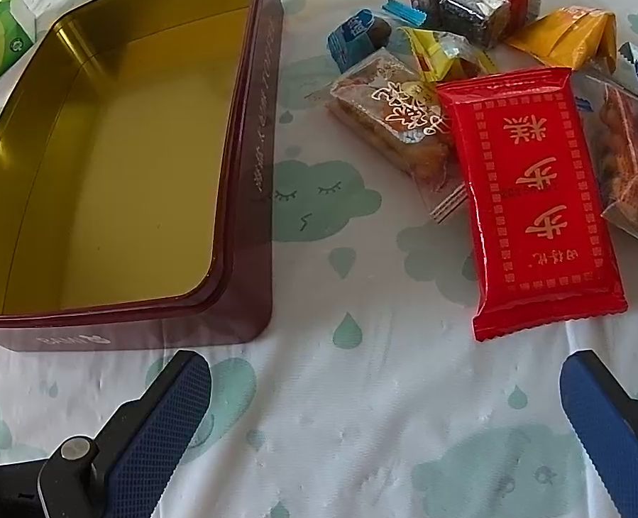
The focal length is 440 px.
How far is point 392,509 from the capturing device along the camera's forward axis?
0.454ft

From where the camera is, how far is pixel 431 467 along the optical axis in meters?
0.14

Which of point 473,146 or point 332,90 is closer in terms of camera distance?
point 473,146

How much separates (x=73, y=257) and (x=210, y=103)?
4.61 inches

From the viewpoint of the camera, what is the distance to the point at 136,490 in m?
0.07

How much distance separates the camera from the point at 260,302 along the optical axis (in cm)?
16.7

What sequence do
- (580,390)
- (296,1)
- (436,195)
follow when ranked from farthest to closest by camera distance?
1. (296,1)
2. (436,195)
3. (580,390)

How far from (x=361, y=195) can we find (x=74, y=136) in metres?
0.21

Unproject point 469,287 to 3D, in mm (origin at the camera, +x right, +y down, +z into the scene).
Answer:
(59, 12, 165)

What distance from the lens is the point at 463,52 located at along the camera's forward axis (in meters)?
0.17

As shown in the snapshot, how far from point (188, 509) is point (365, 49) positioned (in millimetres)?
235

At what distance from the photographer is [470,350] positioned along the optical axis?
156 millimetres

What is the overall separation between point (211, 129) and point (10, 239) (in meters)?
0.15

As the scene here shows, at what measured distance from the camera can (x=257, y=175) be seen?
0.18 metres

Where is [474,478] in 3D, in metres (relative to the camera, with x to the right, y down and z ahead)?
(0.053, 0.080, 0.136)

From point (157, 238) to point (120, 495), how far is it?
15.5 cm

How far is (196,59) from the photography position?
10.29 inches

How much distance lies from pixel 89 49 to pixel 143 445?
12.70 inches

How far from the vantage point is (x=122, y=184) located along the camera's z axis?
229mm

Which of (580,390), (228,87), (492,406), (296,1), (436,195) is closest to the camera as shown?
(580,390)

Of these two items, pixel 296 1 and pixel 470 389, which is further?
pixel 296 1

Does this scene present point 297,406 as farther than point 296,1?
No

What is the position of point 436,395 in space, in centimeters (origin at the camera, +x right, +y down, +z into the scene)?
(4.2, 5.1, 15.2)
